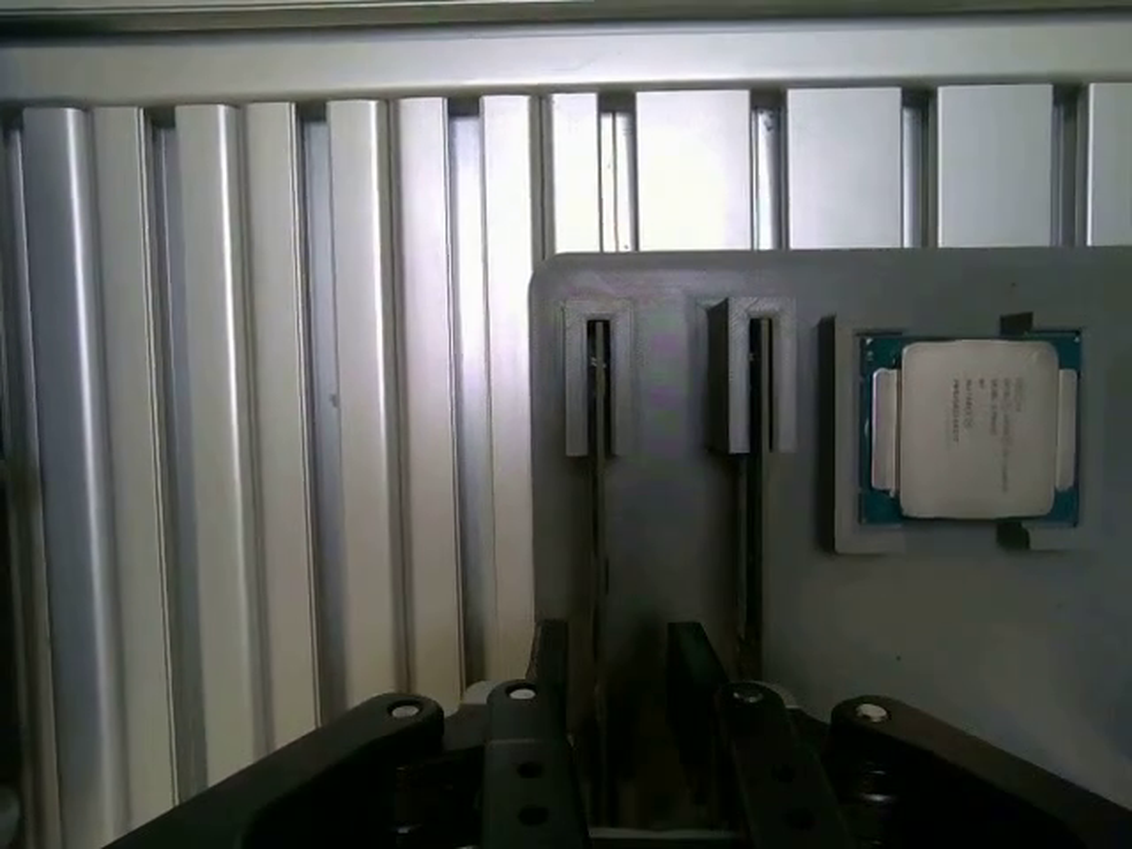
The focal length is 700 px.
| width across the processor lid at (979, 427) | 38 millimetres |
